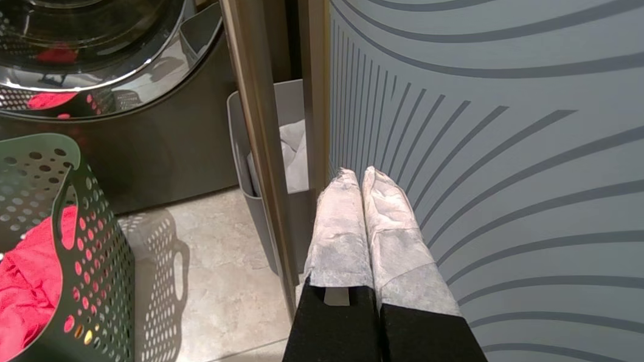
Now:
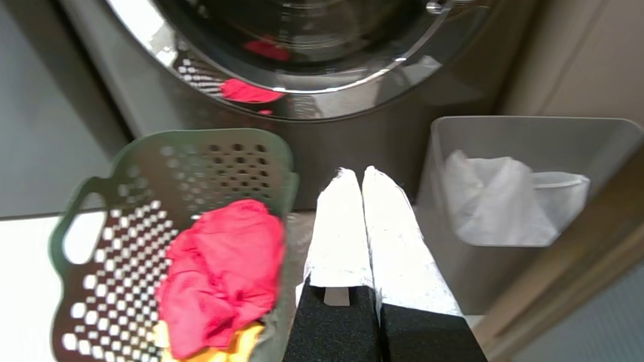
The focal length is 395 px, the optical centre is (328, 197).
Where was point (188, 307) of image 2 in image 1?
[11, 325]
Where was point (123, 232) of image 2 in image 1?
out of view
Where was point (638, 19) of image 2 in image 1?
out of view
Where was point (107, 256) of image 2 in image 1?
out of view
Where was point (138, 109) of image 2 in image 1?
out of view
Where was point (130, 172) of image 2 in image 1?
out of view
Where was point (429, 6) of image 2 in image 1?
out of view
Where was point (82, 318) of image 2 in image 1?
out of view
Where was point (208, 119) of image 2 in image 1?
[0, 133]
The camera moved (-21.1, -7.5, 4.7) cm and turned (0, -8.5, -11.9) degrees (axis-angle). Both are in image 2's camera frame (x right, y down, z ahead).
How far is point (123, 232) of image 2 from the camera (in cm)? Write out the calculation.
In image 1: out of view, so can't triangulate
Estimated depth: about 62.4 cm
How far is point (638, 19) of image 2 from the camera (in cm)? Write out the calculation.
In image 1: out of view, so can't triangulate
Estimated depth: about 55.0 cm
